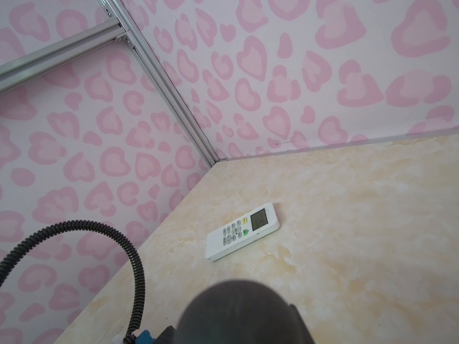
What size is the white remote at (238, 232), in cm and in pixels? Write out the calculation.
Real span ~ 13.1 cm
Endpoints: (204, 250), (275, 214)
Span in the image = sqrt((275 - 204)**2 + (250 - 214)**2) = 80 px
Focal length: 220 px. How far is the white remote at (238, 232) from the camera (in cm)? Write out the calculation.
Distance from the camera = focal length * real span / span in the image = 220 * 13.1 / 80 = 36.0 cm
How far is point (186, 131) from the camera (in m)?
0.68
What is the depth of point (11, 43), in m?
0.43
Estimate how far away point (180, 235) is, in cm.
47.0
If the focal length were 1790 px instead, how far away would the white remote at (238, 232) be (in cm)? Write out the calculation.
Distance from the camera = focal length * real span / span in the image = 1790 * 13.1 / 80 = 293.1 cm
